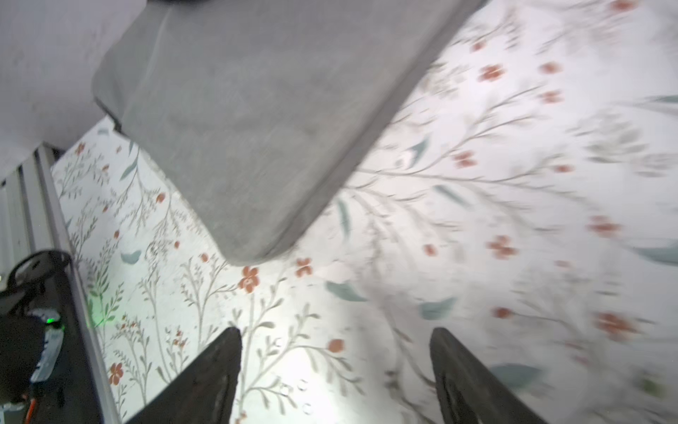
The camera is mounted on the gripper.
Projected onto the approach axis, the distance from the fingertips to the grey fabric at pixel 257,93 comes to 15.5 centimeters.
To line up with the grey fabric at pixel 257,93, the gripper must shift left.
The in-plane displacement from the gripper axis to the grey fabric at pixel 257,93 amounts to 6.7 centimeters to the left and 8.0 centimeters up.
